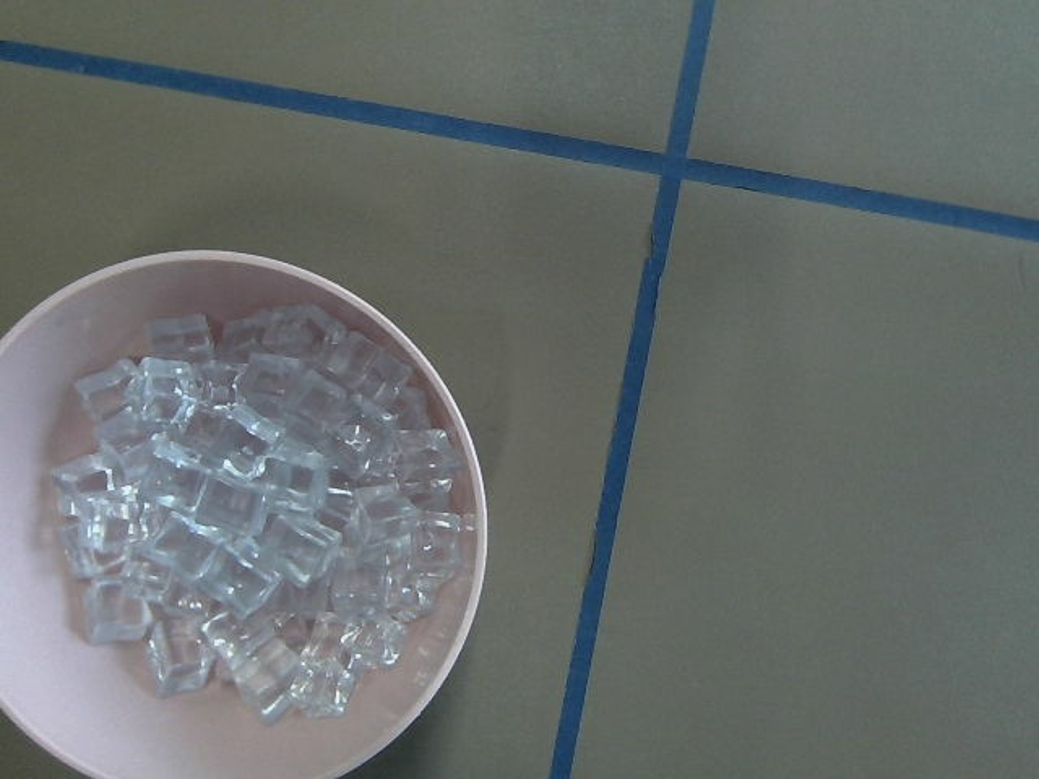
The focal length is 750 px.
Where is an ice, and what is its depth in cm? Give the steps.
Location: (182, 656)
Edges: (168, 618), (191, 691)
Size in the image = sqrt((191 - 168)^2 + (691 - 618)^2) = 77 px
Real size: about 3.3 cm
Distance from the camera = focal length * real size / size in the image = 750 * 3.3 / 77 = 32.1 cm
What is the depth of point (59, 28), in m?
0.363
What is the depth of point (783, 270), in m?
0.359
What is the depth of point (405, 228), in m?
0.362
